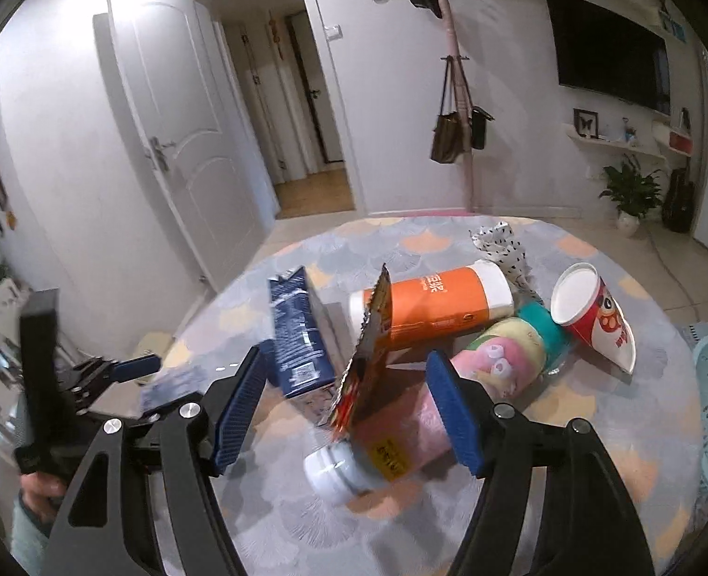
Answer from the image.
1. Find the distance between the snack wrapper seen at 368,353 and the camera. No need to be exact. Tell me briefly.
Roughly 13 centimeters.
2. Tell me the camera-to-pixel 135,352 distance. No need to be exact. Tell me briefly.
Its depth is about 106 centimeters.
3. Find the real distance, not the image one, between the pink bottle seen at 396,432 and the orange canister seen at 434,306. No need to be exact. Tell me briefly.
It's about 9 centimeters.
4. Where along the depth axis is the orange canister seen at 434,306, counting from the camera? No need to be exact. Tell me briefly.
Somewhere near 20 centimeters.
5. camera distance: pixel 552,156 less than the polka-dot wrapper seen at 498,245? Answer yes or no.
no
